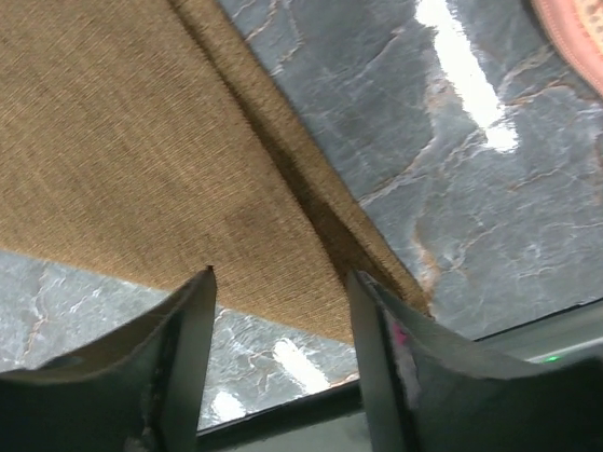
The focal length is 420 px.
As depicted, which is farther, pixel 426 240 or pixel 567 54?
pixel 426 240

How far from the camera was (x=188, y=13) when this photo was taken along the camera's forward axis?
0.13 metres

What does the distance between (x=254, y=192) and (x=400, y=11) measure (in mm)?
80

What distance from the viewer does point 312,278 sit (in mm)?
178

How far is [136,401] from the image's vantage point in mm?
66

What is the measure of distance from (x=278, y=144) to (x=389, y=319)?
0.08 metres

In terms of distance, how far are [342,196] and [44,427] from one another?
0.419 feet

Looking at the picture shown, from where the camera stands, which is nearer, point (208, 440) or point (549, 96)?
point (549, 96)

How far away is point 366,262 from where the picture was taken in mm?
177

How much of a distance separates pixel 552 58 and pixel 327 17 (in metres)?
0.07

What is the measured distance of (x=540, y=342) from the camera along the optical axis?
0.20m

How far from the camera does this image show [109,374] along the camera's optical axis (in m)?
0.06

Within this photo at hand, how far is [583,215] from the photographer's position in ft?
0.51

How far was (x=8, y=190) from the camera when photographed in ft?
0.58

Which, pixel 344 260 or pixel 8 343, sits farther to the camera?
pixel 8 343

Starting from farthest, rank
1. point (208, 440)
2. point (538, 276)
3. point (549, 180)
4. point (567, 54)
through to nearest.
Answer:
point (208, 440) → point (538, 276) → point (549, 180) → point (567, 54)

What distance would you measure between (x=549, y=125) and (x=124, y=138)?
0.15 meters

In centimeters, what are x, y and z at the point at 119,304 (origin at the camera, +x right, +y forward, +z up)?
(-9.4, 21.4, -4.1)

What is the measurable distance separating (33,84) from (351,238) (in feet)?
0.44

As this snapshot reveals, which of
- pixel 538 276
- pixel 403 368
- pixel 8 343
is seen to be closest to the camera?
pixel 403 368

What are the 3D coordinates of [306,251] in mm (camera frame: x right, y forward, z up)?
(2, 172, -10)

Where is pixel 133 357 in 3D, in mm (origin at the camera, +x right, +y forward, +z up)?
(-30, 74, -23)

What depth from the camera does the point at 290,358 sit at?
8.58 inches
